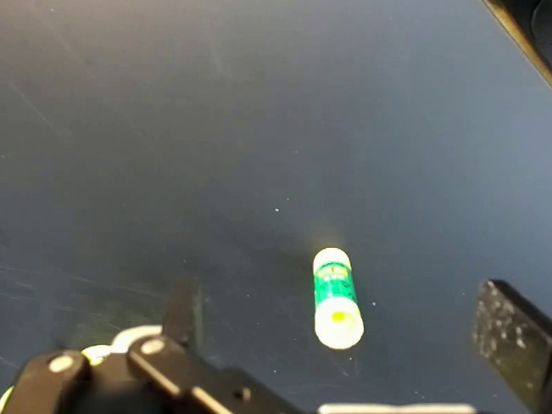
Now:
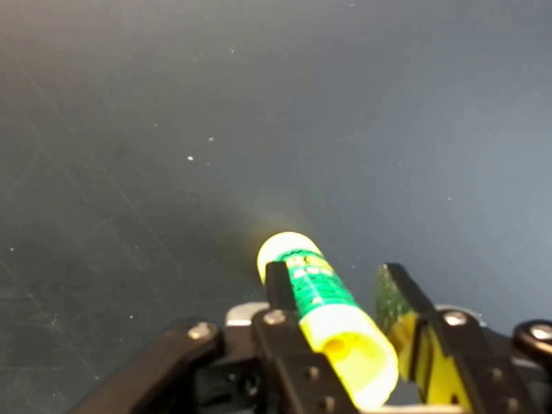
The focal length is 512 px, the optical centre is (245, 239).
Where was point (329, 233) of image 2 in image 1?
[360, 248]
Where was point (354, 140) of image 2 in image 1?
[372, 195]
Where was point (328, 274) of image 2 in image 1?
[341, 278]
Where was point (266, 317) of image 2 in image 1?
on the gripper
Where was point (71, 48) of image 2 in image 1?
[212, 158]
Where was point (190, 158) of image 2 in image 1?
[277, 210]
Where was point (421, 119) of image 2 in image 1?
[413, 181]
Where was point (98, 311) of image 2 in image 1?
[231, 293]
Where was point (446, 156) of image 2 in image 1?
[430, 201]
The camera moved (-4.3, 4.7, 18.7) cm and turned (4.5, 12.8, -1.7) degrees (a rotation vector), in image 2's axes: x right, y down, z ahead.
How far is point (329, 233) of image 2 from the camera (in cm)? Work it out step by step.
In image 1: (360, 248)
Lens distortion: small
With the camera's turn undone = (360, 248) rotated by (-4.5, -12.8, 1.7) degrees = (243, 289)
Parallax in x = 243 − 329 = -86 px
Pixels from centre = 243 − 245 = -2 px
Depth = (focal length × move right − pixels from centre × move ahead) / parallax = (512 × (-4.3) − (-2) × 18.7) / (-86) = (-2201.6 − (-37.4)) / (-86) = -2164.2 / (-86) = 25.2 cm
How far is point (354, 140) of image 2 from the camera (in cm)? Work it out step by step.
In image 1: (372, 195)
Lens distortion: small
With the camera's turn undone = (372, 195) rotated by (-4.5, -12.8, 1.7) degrees = (255, 238)
Parallax in x = 255 − 354 = -99 px
Pixels from centre = 255 − 245 = 10 px
Depth = (focal length × move right − pixels from centre × move ahead) / parallax = (512 × (-4.3) − 10 × 18.7) / (-99) = (-2201.6 − 187) / (-99) = -2388.6 / (-99) = 24.1 cm
